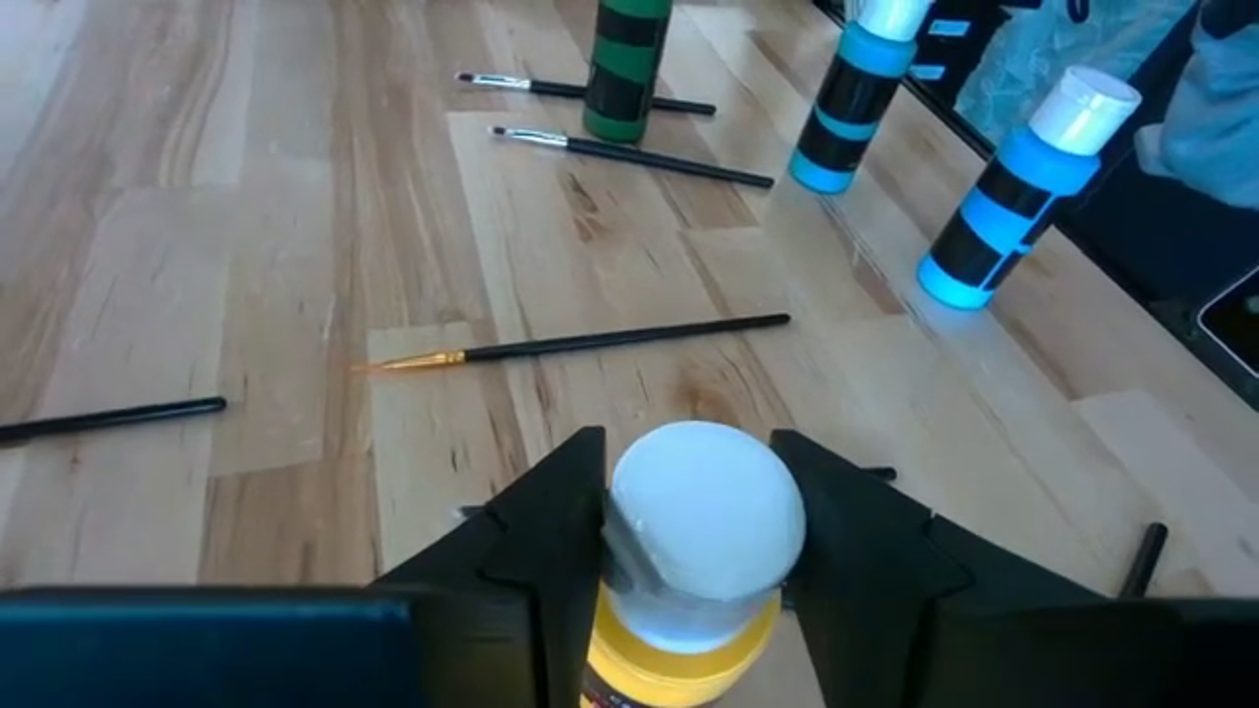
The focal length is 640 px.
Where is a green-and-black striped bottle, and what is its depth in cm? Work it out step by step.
Position in the image: (622, 120)
Edge pixels: (590, 63), (656, 73)
Size in pixels = sqrt((656 - 590)^2 + (73 - 63)^2) = 67 px
Physical size ≈ 3.2 cm
Depth = focal length * physical size / size in pixels = 640 * 3.2 / 67 = 30.6 cm
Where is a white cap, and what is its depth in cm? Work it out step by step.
Position in the image: (1090, 101)
Edge pixels: (1058, 146), (1110, 77)
Size in pixels = sqrt((1110 - 1058)^2 + (146 - 77)^2) = 86 px
Physical size ≈ 2.9 cm
Depth = focal length * physical size / size in pixels = 640 * 2.9 / 86 = 21.6 cm
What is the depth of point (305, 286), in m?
0.227
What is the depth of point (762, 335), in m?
0.253
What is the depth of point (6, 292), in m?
0.203
